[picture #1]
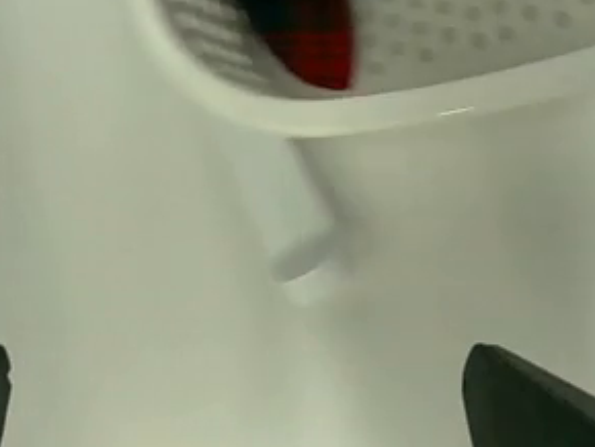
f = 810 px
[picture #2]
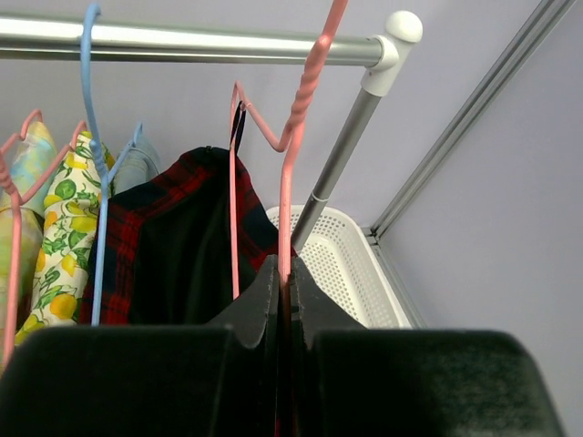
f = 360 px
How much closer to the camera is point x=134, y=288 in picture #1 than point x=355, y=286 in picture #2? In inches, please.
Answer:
16.7 inches
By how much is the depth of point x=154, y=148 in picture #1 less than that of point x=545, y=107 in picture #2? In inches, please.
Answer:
8.8 inches
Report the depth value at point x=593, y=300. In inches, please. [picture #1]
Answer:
12.5 inches
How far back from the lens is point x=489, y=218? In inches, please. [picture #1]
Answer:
13.1 inches
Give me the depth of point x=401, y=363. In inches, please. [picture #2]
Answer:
1.3 inches
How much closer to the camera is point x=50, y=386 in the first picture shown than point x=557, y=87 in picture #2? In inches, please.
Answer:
8.3 inches
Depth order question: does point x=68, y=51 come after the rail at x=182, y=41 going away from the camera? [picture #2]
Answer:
No
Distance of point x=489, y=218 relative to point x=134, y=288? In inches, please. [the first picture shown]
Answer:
6.3 inches
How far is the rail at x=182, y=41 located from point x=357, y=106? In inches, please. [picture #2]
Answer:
6.9 inches
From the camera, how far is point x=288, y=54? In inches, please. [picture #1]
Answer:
13.2 inches
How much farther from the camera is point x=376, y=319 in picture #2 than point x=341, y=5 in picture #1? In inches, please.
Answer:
15.4 inches
